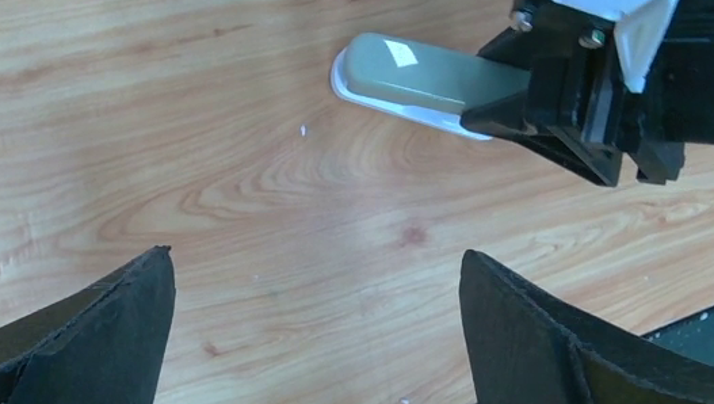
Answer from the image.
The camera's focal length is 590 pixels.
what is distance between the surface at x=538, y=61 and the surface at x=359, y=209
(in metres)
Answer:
0.160 metres
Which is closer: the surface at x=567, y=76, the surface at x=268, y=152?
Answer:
the surface at x=567, y=76
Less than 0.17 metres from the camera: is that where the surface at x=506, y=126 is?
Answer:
no
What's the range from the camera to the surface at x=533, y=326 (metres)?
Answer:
0.102 metres
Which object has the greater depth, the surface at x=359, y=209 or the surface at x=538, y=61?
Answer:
the surface at x=359, y=209
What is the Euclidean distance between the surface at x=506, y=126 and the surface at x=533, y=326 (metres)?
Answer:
0.166 metres
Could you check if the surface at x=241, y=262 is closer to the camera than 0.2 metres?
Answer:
no
